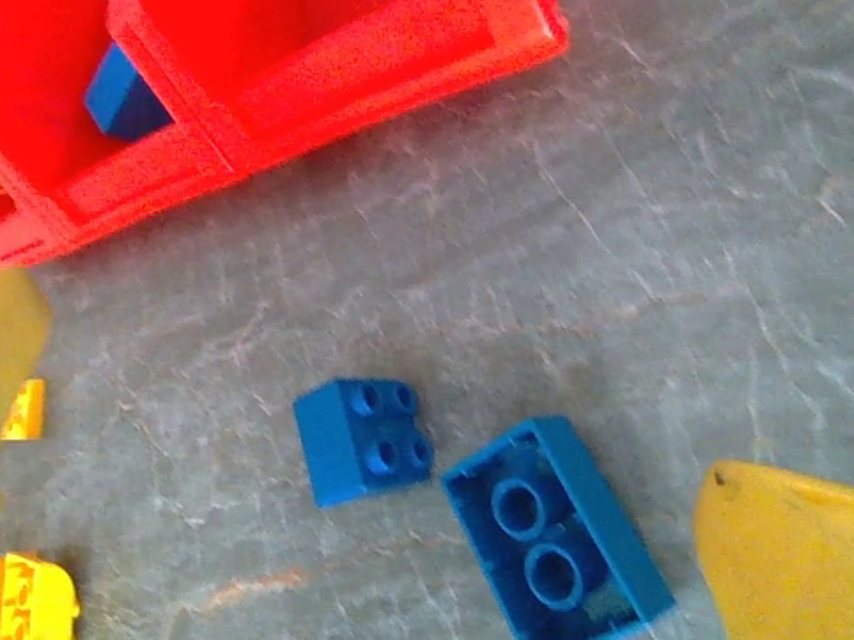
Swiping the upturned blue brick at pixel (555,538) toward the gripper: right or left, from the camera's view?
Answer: Left
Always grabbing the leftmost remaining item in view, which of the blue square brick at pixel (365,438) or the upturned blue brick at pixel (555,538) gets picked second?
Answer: The upturned blue brick
